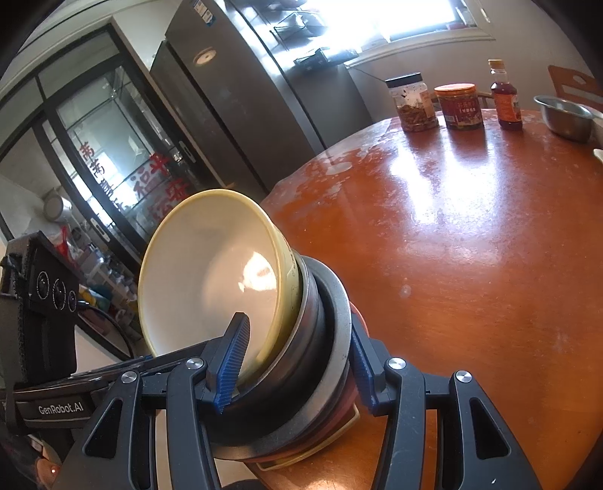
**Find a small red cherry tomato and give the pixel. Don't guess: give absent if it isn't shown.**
absent

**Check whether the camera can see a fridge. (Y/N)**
Y.

